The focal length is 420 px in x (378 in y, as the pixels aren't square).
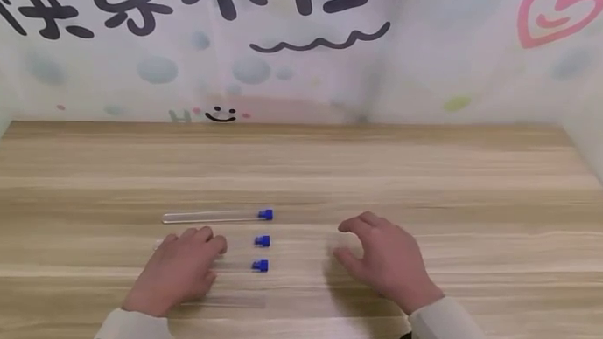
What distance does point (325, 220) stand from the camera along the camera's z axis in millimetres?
635

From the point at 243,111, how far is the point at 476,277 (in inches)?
17.89

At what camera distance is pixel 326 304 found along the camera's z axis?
1.858 ft

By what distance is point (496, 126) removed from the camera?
778mm

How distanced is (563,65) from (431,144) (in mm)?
247

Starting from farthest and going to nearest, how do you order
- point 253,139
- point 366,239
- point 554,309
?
point 253,139
point 554,309
point 366,239

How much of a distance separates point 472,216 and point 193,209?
42.3 cm

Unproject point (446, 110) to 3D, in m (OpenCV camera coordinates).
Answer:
(0.254, -0.115, 0.731)

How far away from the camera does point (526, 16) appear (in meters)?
0.579

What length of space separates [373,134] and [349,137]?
46mm

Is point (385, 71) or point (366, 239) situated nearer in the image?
point (366, 239)

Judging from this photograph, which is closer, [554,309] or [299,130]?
[554,309]

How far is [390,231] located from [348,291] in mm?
135

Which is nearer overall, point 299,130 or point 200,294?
point 200,294

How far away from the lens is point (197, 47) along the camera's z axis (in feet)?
1.932

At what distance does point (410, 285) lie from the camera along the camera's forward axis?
45.7 centimetres

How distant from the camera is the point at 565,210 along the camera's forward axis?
678 millimetres

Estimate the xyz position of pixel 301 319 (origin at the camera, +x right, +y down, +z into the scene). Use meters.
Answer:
(-0.001, 0.204, 0.550)

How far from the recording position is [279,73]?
641mm

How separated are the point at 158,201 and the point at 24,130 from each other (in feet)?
1.031

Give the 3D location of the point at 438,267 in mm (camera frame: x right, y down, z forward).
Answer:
(189, 147, 606)

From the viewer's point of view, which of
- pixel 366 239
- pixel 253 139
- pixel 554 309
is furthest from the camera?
pixel 253 139

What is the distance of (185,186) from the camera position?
2.145 ft
